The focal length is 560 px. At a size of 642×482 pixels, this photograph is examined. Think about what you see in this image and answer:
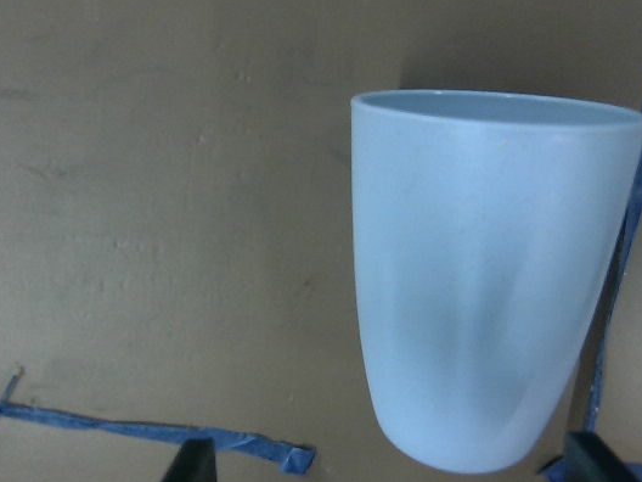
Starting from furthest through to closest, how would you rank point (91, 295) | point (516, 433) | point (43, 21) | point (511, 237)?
point (91, 295) → point (43, 21) → point (516, 433) → point (511, 237)

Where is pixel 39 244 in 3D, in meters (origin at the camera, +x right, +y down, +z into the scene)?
(-0.099, 0.001, 0.203)

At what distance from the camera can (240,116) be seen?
0.632 ft

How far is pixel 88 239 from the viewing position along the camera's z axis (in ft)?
0.666

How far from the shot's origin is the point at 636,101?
0.629ft

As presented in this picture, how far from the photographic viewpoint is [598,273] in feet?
0.476

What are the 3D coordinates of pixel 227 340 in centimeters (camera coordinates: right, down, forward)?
(-3.5, 3.7, 21.3)

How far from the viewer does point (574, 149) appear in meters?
0.126

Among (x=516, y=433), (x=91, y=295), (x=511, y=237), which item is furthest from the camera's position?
(x=91, y=295)

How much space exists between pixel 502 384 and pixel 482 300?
26mm

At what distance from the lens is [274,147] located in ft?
0.641

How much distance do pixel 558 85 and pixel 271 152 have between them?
101 mm

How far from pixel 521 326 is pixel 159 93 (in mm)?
135

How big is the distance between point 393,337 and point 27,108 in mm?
142

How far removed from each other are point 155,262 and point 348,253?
0.070 meters

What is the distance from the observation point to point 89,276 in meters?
0.207

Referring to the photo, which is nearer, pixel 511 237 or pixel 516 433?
pixel 511 237

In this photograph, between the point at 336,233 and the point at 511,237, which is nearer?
the point at 511,237

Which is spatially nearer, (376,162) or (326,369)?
(376,162)

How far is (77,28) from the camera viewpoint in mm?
185

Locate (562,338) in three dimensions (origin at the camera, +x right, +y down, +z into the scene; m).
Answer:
(0.064, 0.026, 0.147)

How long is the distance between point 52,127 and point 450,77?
0.442 feet

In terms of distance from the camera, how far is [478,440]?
0.158m
